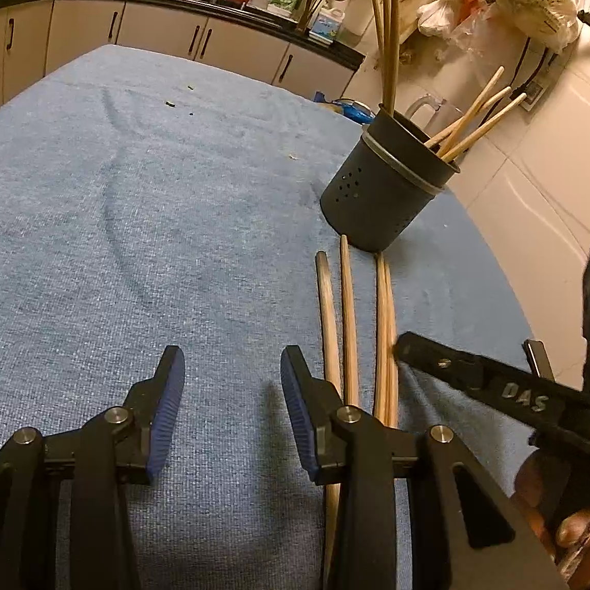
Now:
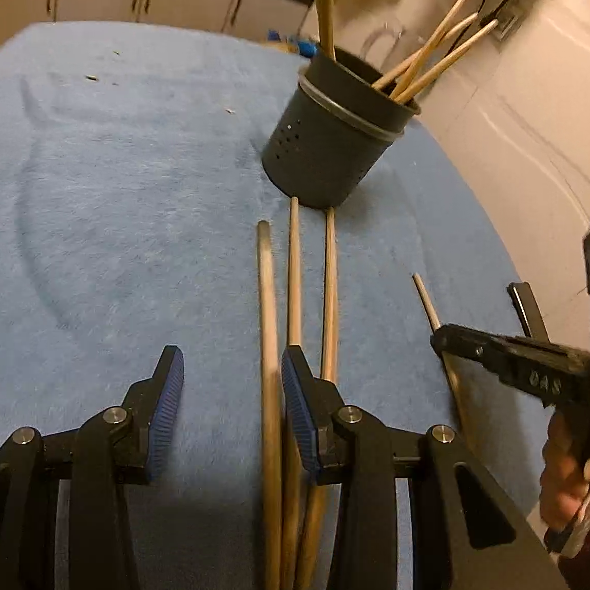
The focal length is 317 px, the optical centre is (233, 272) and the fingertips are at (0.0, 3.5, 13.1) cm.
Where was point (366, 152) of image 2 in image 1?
[412, 203]
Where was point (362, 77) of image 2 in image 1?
[415, 136]
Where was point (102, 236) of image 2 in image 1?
[185, 237]
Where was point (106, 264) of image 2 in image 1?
[188, 261]
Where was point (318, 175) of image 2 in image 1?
[371, 220]
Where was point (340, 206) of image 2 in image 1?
[385, 250]
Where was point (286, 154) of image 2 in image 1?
[345, 198]
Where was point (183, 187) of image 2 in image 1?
[255, 212]
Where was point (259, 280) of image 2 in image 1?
[320, 299]
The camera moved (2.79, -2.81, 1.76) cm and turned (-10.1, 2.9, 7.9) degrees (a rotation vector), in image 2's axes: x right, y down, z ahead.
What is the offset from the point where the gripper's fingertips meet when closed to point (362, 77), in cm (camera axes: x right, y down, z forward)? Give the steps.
Same point in image 1: (415, 136)
Lens distortion: too large to triangulate
Estimated depth ~ 18.9 cm
Right of the camera ~ 9.6 cm
Down from the camera ~ -14.6 cm
From the fingertips = (right, down, depth) - fingertips = (9.6, -14.6, 18.9) - (0.0, 3.5, 13.1) = (9.6, -18.1, 5.8) cm
Would closing now pinch that exact spot? no
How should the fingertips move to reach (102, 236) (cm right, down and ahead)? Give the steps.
Same point in image 1: (185, 237)
Lens distortion: too large to triangulate
Estimated depth ~ 15.8 cm
Right of the camera ~ -7.0 cm
Down from the camera ~ -1.9 cm
From the fingertips = (right, down, depth) - fingertips = (-7.0, -1.9, 15.8) - (0.0, 3.5, 13.1) = (-7.0, -5.4, 2.7) cm
Would closing now pinch that exact spot? no
